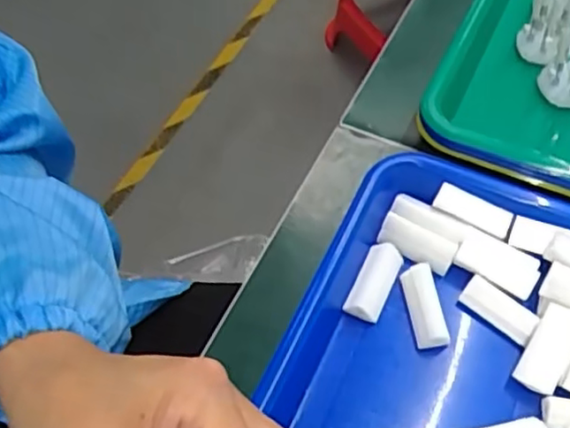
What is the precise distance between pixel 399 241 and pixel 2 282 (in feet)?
0.704

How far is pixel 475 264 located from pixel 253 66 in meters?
1.100

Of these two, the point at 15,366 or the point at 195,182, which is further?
the point at 195,182

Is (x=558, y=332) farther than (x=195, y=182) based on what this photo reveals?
No

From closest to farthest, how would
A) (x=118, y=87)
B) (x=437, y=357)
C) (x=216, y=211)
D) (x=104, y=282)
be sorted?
(x=104, y=282) < (x=437, y=357) < (x=216, y=211) < (x=118, y=87)

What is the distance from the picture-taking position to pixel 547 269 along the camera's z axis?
0.356 meters

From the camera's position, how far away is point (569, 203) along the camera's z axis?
0.377 meters

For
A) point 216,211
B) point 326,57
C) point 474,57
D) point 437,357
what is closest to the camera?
point 437,357

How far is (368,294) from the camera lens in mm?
358

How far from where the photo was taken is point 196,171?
124.8cm

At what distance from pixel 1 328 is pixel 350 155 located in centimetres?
74.0

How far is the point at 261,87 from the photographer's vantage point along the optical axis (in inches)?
52.35

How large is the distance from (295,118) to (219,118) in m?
0.177

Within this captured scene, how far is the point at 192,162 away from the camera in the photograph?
1.274 meters

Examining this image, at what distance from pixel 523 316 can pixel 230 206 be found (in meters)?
0.847

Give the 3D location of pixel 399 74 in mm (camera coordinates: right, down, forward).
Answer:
(84, -102, 469)

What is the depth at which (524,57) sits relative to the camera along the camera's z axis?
1.483 ft

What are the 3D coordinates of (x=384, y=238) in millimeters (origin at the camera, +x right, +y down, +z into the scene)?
(60, 15, 381)

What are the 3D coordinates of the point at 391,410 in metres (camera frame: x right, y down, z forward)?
(0.056, 0.104, 0.334)

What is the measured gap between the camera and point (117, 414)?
239 mm

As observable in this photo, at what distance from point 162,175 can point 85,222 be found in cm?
92.8

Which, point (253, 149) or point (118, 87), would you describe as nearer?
point (253, 149)

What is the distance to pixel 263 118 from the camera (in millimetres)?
1269
